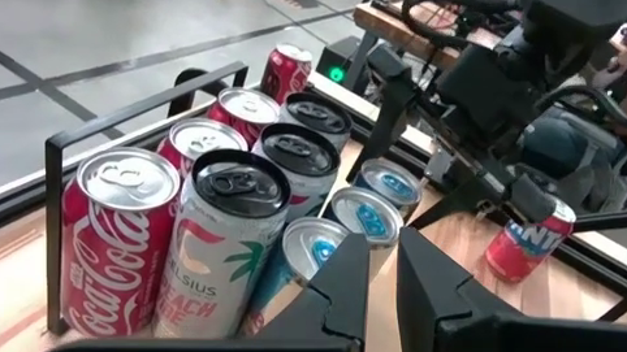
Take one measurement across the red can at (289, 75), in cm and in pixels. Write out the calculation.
Real span ≈ 6.3 cm
Endpoints: (266, 67), (306, 82)
Span in pixels = √((306 - 266)² + (82 - 67)²) = 43 px
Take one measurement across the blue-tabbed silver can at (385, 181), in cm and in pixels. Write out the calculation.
Real span ≈ 4.9 cm
Endpoints: (362, 165), (417, 204)
Span in pixels = √((417 - 362)² + (204 - 165)²) = 67 px
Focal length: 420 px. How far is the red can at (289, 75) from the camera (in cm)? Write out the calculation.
Depth = focal length × real span / span in pixels = 420 × 6.3 / 43 = 61.5 cm
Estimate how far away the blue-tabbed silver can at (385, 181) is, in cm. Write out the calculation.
Depth = focal length × real span / span in pixels = 420 × 4.9 / 67 = 30.7 cm
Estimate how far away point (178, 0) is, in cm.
343.4
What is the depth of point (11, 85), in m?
1.882
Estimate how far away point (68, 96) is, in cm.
196.6
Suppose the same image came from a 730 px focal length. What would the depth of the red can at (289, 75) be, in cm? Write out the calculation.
Depth = focal length × real span / span in pixels = 730 × 6.3 / 43 = 107.0 cm
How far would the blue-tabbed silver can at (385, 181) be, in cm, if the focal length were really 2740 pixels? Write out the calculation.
Depth = focal length × real span / span in pixels = 2740 × 4.9 / 67 = 200.4 cm
